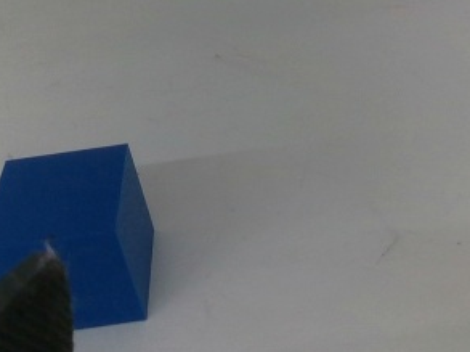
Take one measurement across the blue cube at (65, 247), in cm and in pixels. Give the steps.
Actual size ~ 6.7 cm
Edges: (53, 154), (77, 327)
Size in the image = sqrt((77 - 53)**2 + (327 - 154)**2) = 175 px
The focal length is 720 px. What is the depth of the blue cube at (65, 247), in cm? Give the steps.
Distance = focal length * actual size / size in the image = 720 * 6.7 / 175 = 27.6 cm
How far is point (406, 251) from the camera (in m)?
0.288
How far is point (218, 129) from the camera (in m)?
0.374
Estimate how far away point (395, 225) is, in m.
0.300
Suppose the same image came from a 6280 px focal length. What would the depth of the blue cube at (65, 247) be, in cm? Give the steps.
Distance = focal length * actual size / size in the image = 6280 * 6.7 / 175 = 240.4 cm
